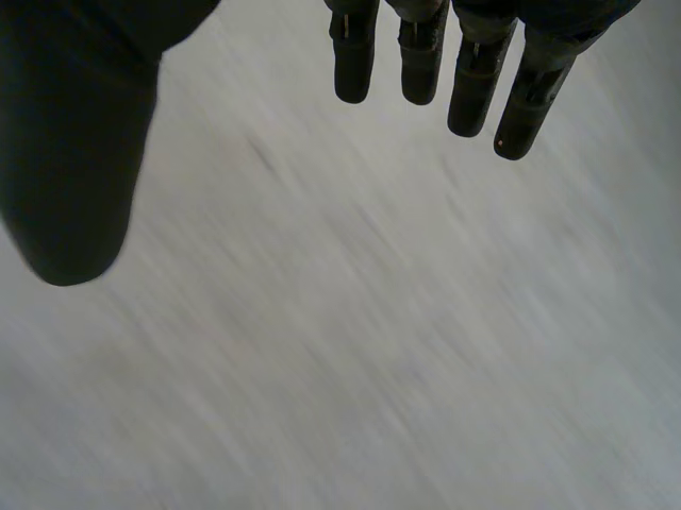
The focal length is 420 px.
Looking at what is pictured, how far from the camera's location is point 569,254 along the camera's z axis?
805 millimetres

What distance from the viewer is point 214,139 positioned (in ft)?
1.934

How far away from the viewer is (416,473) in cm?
62.7

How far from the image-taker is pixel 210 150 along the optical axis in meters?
0.585

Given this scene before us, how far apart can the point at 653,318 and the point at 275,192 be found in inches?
32.51

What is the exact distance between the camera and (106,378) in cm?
50.3

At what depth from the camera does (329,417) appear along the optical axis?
59.3 cm

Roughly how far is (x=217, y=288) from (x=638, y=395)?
0.833 meters

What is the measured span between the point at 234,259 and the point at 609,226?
2.483 ft

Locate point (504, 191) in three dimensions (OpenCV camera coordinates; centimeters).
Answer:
(30.8, -11.0, 76.6)

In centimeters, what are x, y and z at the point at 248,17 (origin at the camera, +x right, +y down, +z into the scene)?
(-13.4, -35.7, 63.3)

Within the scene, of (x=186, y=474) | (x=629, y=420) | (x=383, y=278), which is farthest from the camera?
(x=629, y=420)

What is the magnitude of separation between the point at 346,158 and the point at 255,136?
14.3cm

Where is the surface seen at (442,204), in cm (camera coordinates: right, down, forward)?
(17.9, -8.0, 71.3)

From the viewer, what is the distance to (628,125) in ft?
3.019

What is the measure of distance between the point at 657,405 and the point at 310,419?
728 millimetres

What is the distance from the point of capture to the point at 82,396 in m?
0.491

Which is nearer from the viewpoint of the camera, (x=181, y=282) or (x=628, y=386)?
(x=181, y=282)

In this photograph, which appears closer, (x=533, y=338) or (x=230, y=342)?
(x=230, y=342)

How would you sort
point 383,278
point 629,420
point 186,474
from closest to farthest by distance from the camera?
point 186,474
point 383,278
point 629,420

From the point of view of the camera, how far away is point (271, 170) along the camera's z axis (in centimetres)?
61.3

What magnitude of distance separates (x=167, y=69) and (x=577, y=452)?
0.920 m
